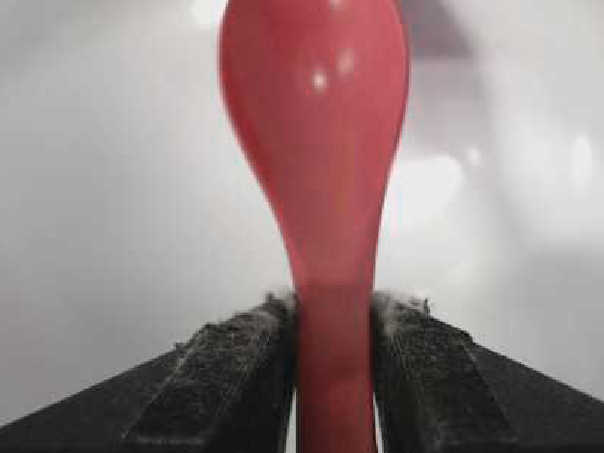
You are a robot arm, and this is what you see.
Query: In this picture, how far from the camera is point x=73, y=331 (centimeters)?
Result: Depth: 20.8 cm.
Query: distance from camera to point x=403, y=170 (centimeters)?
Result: Close to 20.8 cm.
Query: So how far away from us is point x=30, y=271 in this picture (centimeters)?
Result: 20.5 cm from the camera.
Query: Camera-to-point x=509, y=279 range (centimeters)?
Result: Roughly 19.5 cm from the viewpoint.
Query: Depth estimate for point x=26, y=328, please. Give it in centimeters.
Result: I'd estimate 20.1 cm.
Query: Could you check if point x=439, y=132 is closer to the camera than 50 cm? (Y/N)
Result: Y
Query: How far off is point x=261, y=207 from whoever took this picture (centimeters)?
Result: Roughly 21.7 cm.
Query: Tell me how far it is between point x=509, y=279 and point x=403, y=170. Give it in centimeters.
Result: 3.3 cm or so.
